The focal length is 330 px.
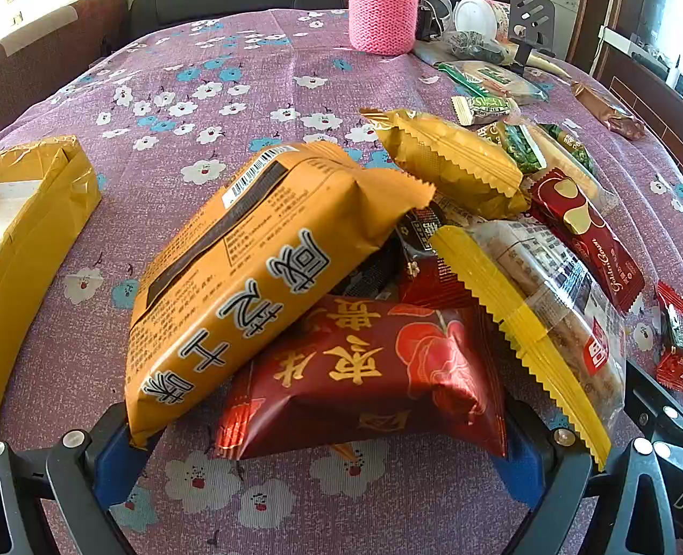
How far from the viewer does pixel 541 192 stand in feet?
0.48

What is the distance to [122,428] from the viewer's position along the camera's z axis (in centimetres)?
6.9

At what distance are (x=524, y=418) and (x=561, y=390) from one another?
14 millimetres

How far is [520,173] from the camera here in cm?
11.2

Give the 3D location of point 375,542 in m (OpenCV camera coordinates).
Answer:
(0.013, 0.085, 0.081)

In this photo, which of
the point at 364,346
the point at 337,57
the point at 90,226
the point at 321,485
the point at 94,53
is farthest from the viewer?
the point at 94,53

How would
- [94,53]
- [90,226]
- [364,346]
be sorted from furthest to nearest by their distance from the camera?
1. [94,53]
2. [90,226]
3. [364,346]

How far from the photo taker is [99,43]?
91.8 centimetres

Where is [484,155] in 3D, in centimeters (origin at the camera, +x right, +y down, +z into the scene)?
(5.5, -4.6, 11.3)

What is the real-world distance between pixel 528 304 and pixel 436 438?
57 mm

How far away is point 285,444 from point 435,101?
10.23 inches

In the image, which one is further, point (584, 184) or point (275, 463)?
point (584, 184)

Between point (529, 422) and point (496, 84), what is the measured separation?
297 mm

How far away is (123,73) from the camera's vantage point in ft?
1.01

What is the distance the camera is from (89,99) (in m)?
0.22

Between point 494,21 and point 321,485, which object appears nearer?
point 321,485

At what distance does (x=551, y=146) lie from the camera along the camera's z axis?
163 mm

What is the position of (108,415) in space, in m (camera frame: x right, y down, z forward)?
(-0.066, 0.041, 0.072)

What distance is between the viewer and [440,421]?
0.07 metres

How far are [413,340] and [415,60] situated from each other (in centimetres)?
34.2

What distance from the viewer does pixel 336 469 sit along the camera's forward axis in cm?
9.5

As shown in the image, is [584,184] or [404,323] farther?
[584,184]

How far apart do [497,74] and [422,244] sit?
0.985ft
